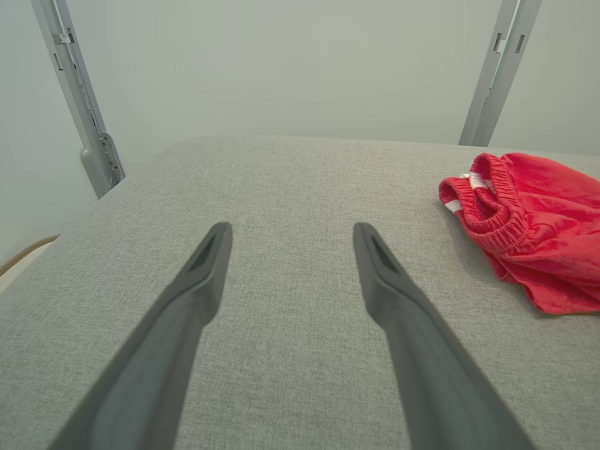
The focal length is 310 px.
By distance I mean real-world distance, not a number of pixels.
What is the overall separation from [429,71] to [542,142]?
1.099 ft

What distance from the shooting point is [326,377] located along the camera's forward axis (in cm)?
19.7

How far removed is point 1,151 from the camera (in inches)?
20.09

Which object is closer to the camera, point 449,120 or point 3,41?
point 3,41

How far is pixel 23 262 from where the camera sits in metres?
0.569

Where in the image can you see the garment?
[554, 230]

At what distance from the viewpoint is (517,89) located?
68.6 centimetres

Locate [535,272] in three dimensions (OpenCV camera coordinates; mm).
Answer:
(176, 36, 237)

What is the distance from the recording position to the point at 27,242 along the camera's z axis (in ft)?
1.939

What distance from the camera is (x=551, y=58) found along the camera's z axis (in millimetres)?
642

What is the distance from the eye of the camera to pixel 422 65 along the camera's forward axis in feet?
2.217

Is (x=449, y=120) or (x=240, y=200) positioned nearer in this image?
(x=240, y=200)

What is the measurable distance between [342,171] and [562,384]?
0.277m

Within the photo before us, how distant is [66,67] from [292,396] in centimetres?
84.9

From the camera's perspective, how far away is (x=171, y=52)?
0.695 metres

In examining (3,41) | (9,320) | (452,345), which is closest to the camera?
(452,345)

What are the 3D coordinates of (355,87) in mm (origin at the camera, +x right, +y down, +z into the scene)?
(130, -325, 715)

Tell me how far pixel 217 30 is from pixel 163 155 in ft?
1.274
